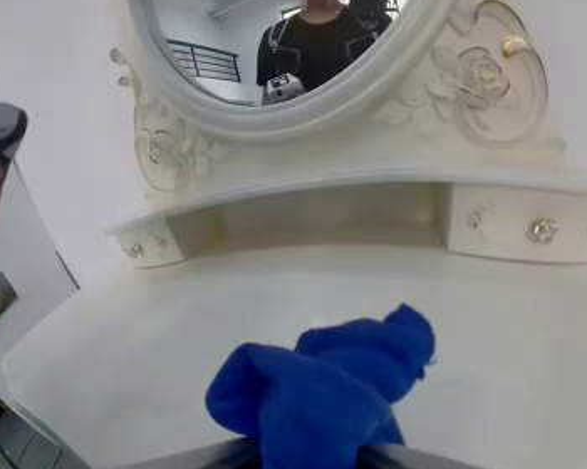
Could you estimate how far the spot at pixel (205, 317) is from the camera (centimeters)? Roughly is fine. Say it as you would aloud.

Twenty-four centimetres

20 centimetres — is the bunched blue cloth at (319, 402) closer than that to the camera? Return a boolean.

True

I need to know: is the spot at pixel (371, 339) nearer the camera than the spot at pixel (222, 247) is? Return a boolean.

True

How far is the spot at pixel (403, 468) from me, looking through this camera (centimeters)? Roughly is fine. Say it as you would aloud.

Five centimetres

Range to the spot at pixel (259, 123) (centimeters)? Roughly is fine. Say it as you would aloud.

Thirty-seven centimetres

